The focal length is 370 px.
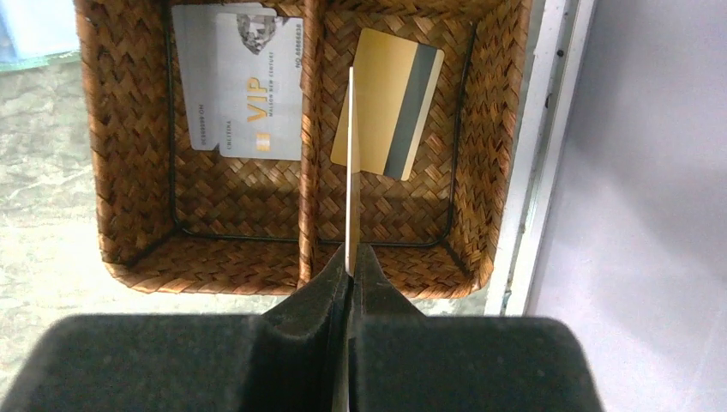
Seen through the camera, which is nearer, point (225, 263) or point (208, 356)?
point (208, 356)

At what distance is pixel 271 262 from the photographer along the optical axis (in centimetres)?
22.1

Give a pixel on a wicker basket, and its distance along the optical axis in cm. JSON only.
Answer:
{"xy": [129, 172], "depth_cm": 19.1}

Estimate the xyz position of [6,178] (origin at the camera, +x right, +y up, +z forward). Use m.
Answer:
(-0.239, 0.017, 0.242)

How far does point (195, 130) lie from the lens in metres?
0.24

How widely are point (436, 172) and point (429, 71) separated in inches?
2.55

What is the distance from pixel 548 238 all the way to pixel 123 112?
0.29 m

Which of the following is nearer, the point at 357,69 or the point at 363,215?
the point at 357,69

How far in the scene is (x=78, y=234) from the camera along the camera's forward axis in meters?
0.25

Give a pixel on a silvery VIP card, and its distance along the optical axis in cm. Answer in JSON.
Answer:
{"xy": [240, 81], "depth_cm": 23.0}

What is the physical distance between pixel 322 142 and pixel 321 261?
7.7 centimetres

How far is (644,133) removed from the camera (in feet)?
0.70

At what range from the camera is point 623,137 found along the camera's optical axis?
0.23m

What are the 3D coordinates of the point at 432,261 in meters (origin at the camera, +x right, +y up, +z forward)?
(0.039, -0.035, 0.232)

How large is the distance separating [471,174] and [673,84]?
114 mm

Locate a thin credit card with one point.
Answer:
(350, 164)

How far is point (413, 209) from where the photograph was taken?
256 mm

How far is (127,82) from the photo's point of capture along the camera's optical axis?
0.19 meters

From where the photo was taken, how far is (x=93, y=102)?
0.521 ft

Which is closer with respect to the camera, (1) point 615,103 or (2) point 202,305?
(1) point 615,103
